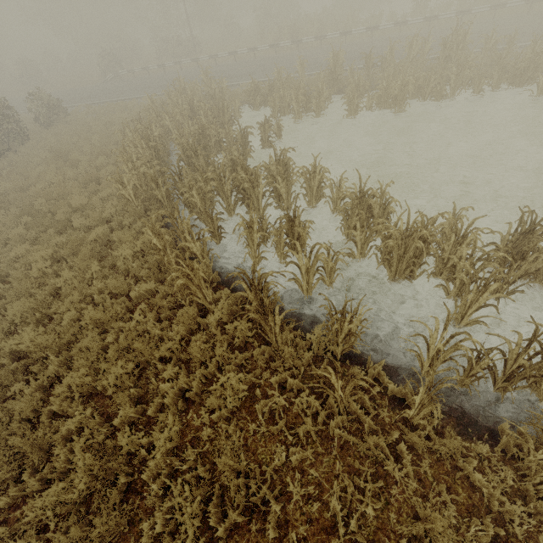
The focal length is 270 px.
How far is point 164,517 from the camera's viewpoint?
3904mm

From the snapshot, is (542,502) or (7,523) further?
(7,523)

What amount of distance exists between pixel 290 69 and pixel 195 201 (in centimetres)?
1668

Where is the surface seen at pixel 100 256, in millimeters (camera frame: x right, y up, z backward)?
(-5461, 474, -8672)

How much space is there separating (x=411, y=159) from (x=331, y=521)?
36.9 feet

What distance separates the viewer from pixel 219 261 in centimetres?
773

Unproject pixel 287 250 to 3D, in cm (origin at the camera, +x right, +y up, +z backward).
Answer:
(32, 42, -554)

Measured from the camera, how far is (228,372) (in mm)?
5316

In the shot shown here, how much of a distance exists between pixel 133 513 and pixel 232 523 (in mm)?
1593

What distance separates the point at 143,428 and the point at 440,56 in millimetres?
18772

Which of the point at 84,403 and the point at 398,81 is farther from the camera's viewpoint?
the point at 398,81

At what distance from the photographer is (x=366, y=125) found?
13.2 meters

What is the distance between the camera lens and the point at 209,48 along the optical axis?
1257 inches

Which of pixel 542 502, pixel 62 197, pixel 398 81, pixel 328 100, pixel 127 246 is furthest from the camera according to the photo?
pixel 328 100

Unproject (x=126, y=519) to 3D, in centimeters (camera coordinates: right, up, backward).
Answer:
(-212, -364, -398)

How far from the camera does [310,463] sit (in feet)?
13.6

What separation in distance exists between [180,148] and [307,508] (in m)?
10.9

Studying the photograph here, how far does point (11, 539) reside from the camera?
4.16 m

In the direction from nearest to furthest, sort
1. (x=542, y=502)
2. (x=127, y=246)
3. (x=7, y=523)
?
(x=542, y=502) < (x=7, y=523) < (x=127, y=246)

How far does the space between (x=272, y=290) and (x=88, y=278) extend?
531 centimetres

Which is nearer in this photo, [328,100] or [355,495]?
[355,495]

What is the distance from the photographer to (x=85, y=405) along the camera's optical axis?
535 centimetres
